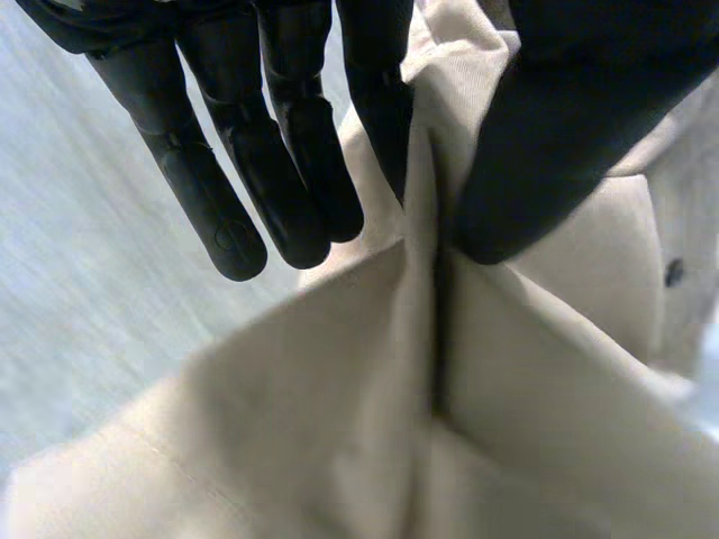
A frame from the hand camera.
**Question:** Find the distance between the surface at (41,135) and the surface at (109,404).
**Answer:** 377 mm.

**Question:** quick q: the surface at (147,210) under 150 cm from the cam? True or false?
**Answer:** True.

